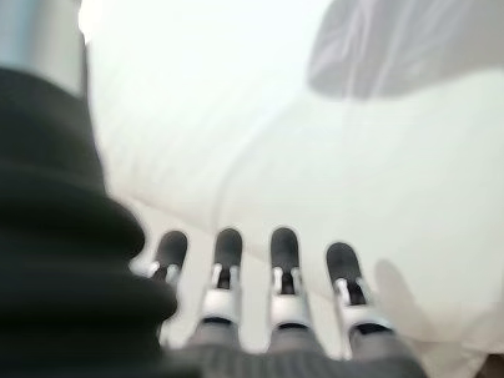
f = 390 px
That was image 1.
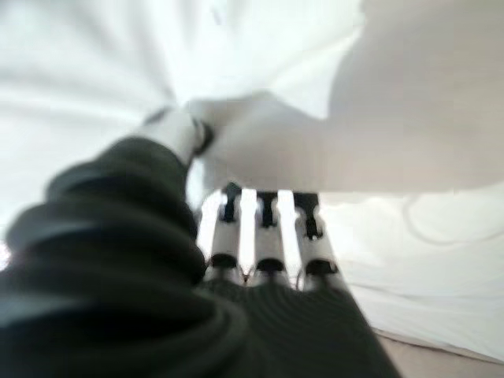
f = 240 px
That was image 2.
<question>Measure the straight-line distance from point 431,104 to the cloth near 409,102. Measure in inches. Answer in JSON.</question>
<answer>{"value_in": 0.6}</answer>
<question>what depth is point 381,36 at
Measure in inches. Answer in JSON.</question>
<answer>{"value_in": 7.3}</answer>
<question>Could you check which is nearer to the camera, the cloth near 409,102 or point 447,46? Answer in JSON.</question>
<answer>{"value": "point 447,46"}</answer>
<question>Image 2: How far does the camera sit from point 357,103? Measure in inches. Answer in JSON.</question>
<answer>{"value_in": 8.7}</answer>
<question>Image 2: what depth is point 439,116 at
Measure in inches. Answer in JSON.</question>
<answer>{"value_in": 8.3}</answer>
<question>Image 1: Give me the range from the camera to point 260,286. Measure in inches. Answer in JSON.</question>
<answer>{"value_in": 14.4}</answer>
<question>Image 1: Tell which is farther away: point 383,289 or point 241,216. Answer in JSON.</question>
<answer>{"value": "point 241,216"}</answer>
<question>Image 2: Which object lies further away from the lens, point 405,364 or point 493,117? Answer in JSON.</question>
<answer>{"value": "point 405,364"}</answer>
